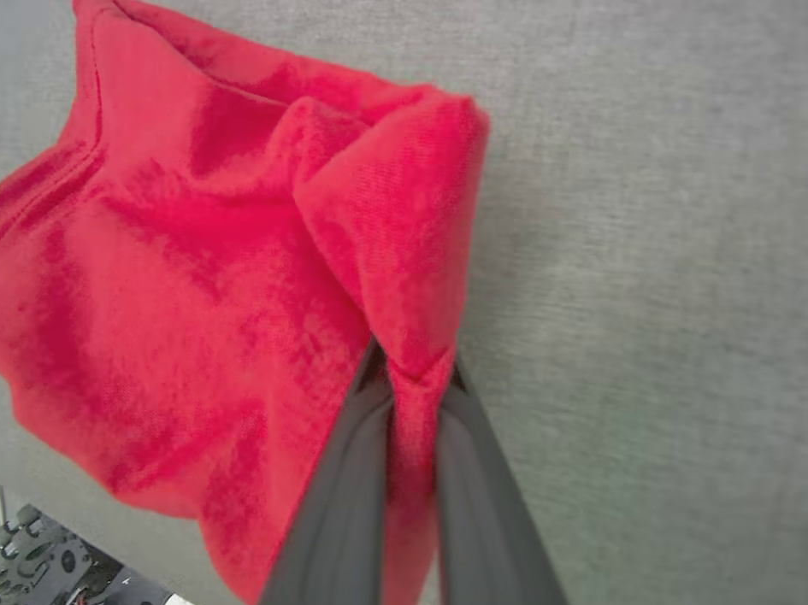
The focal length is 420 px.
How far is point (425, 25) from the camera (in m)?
0.152
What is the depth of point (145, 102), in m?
0.170
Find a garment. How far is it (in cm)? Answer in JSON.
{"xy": [170, 279], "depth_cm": 17.2}
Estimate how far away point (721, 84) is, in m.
0.122
